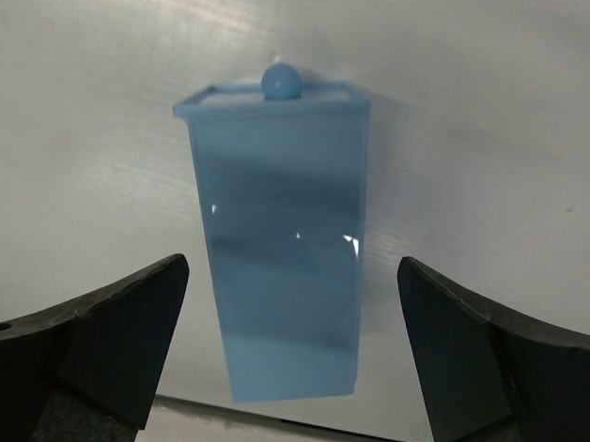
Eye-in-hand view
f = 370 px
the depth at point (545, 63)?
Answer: 20.0 cm
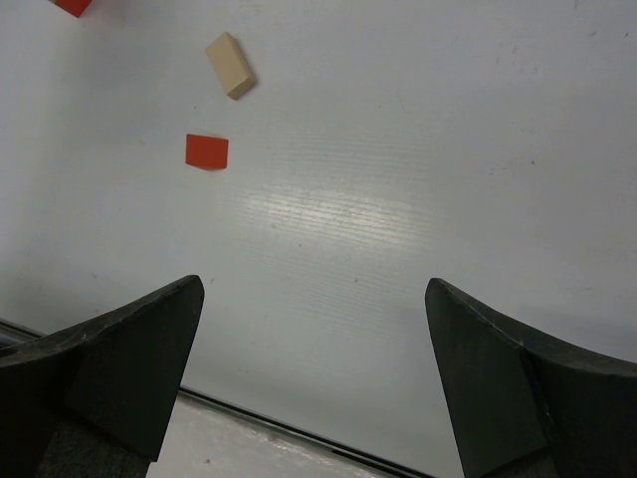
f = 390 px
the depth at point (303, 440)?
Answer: 33.5 cm
